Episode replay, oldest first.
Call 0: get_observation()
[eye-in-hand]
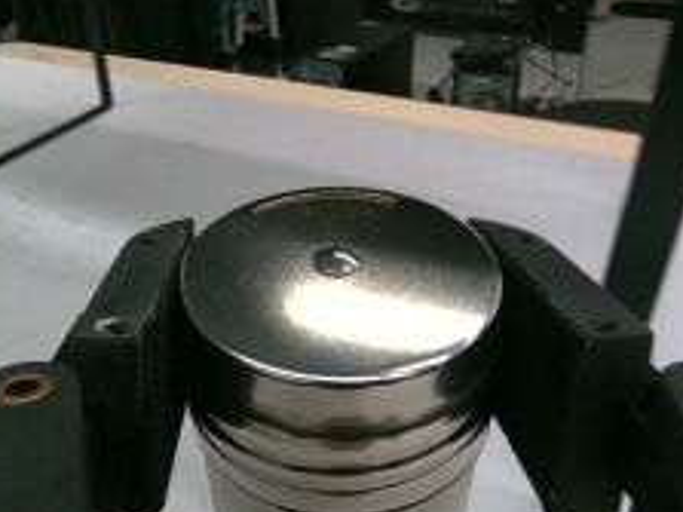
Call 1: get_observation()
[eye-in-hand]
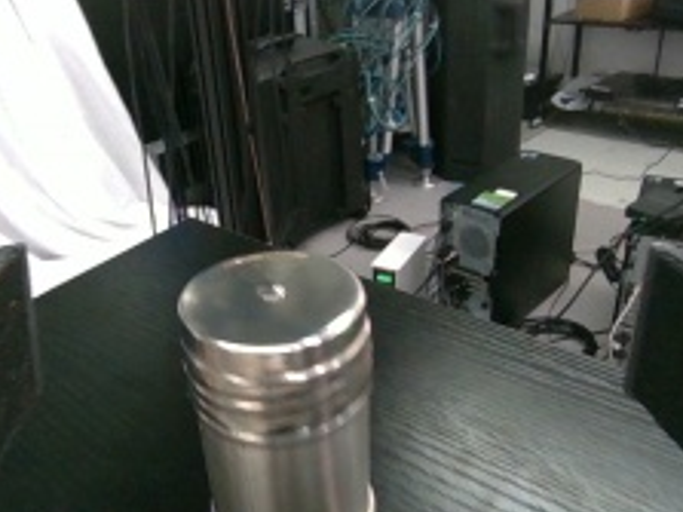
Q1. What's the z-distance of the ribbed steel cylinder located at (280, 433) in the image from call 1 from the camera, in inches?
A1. about 5.4 inches

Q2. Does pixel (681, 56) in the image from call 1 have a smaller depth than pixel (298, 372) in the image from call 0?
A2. no

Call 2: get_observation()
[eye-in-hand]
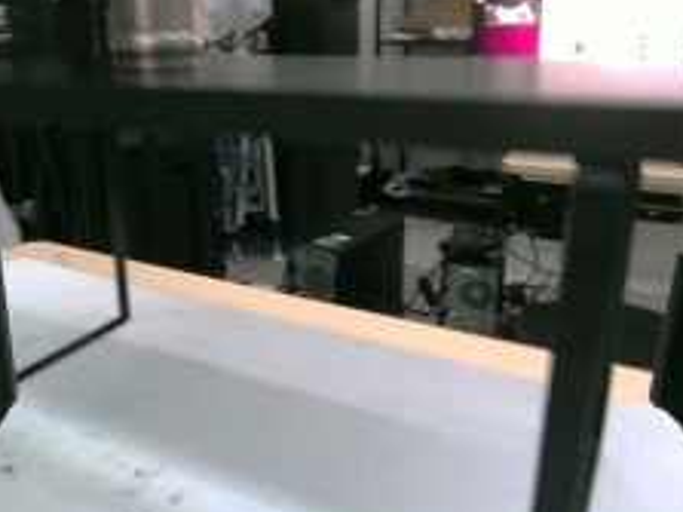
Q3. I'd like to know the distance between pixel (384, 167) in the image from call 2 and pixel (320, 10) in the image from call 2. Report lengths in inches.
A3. about 49.9 inches

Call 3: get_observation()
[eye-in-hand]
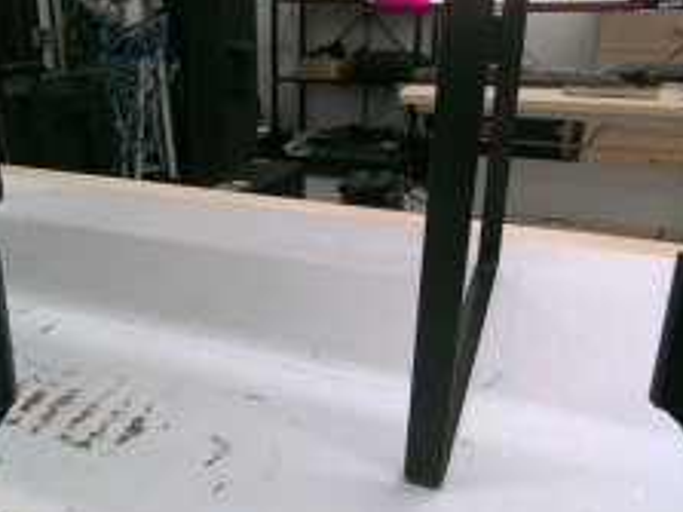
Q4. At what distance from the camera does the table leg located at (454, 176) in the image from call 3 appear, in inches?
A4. about 6.9 inches

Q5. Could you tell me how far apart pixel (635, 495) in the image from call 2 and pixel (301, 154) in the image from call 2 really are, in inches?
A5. about 89.8 inches

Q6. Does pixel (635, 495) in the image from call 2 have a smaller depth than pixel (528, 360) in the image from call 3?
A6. no

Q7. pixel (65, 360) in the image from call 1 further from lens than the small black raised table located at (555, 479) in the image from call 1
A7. yes

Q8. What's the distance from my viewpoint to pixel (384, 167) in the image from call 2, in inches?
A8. about 140.2 inches

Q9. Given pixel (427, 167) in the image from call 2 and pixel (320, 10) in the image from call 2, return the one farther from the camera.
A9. pixel (427, 167) in the image from call 2

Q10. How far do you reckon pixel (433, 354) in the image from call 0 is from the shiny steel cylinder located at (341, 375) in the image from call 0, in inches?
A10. about 0.4 inches

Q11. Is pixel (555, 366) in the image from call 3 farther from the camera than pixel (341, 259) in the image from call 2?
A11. no

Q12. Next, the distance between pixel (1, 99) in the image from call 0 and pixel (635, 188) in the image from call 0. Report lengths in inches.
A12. about 19.5 inches

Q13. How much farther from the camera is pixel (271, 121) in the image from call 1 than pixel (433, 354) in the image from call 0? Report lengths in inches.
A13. 71.3 inches

